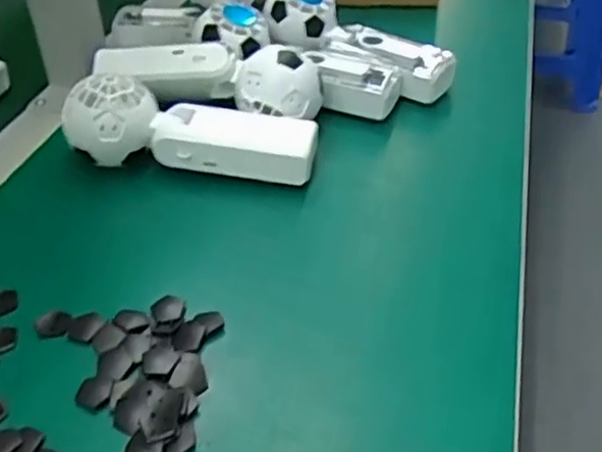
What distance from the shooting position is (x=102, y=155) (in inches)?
18.00

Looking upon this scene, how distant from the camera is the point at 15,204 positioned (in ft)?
1.557

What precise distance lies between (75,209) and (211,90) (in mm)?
132

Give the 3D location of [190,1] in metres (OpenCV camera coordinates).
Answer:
(-0.095, -0.194, 0.583)

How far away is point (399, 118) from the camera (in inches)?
21.06

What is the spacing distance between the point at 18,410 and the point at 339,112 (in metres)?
0.315

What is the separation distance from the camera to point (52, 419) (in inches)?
12.81

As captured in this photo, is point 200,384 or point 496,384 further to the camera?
point 496,384

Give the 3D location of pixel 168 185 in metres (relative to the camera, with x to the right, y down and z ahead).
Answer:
(-0.093, -0.029, 0.475)

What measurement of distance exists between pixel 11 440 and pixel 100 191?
207 millimetres

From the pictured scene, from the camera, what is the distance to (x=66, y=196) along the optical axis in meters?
0.478

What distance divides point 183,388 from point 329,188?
188mm

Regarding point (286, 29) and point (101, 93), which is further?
point (286, 29)

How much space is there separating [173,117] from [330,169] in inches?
4.53

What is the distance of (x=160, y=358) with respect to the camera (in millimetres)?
353

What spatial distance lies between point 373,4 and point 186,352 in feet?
1.551

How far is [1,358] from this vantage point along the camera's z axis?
1.151 ft

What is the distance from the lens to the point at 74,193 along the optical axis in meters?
0.478

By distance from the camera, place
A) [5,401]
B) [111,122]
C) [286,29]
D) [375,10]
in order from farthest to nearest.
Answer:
[375,10]
[286,29]
[111,122]
[5,401]

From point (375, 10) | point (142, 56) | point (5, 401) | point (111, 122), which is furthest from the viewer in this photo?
point (375, 10)

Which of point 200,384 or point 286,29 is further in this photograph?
point 286,29

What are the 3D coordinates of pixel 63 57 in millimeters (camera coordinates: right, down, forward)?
(-193, -137, 549)

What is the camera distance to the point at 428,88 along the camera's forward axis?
0.534 metres
